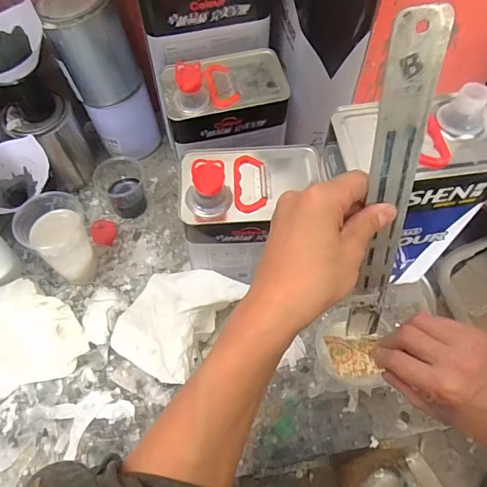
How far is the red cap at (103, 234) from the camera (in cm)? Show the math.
Opposite edges: (90, 232), (117, 232)
Actual size ≈ 4.4 cm
Size in the image = 117 - 90 = 27 px
Focal length ≈ 420 px
Depth = focal length · actual size / size in the image = 420 · 4.4 / 27 = 68.4 cm
